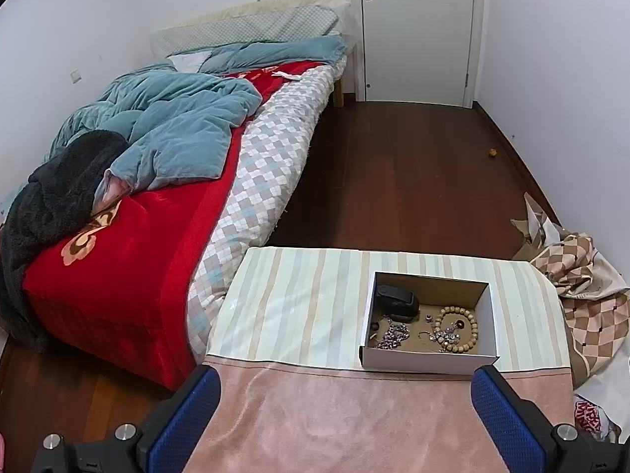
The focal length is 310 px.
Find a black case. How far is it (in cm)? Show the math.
Position in the image: (395, 302)
Edge pixels: (374, 299), (418, 308)
Apparent size = √((418 - 374)² + (308 - 299)²) = 45 px
Actual size ≈ 6.7 cm
Depth = focal length · actual size / apparent size = 310 · 6.7 / 45 = 46.2 cm
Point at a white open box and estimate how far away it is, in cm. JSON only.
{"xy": [427, 363], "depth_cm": 38.0}
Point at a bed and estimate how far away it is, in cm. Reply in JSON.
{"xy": [142, 219], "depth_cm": 56.9}
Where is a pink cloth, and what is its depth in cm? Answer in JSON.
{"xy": [342, 463], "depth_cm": 33.9}
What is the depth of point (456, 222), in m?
1.238
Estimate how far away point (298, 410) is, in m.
0.385
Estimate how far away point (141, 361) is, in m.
0.559
